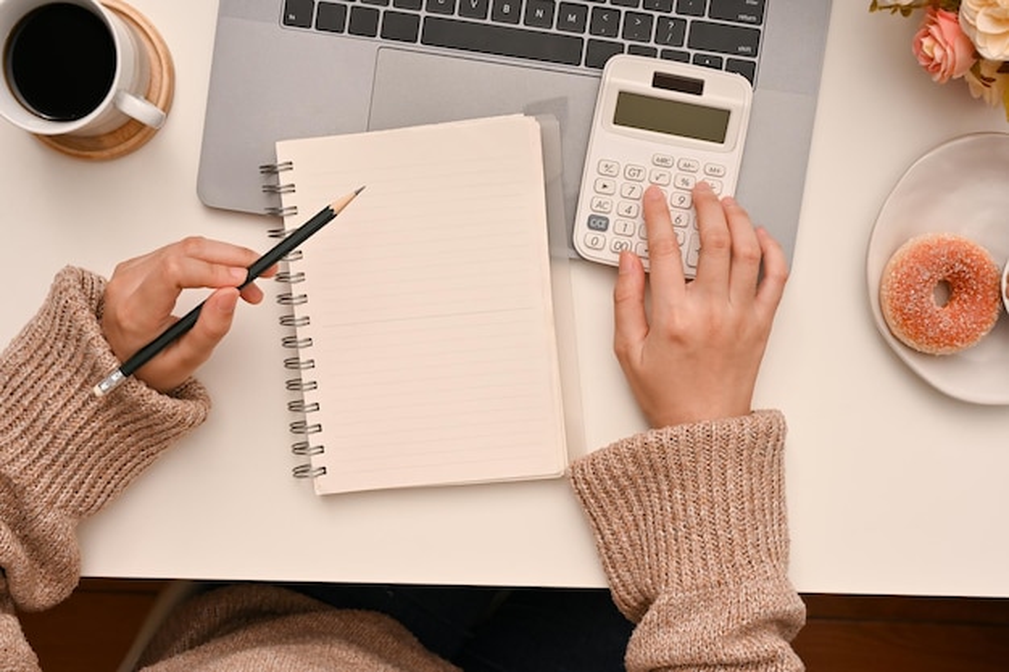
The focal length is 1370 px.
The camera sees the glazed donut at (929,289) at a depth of 78.6cm.
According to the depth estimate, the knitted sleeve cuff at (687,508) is 78.4cm from the camera.
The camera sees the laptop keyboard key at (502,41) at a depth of 80.5cm.
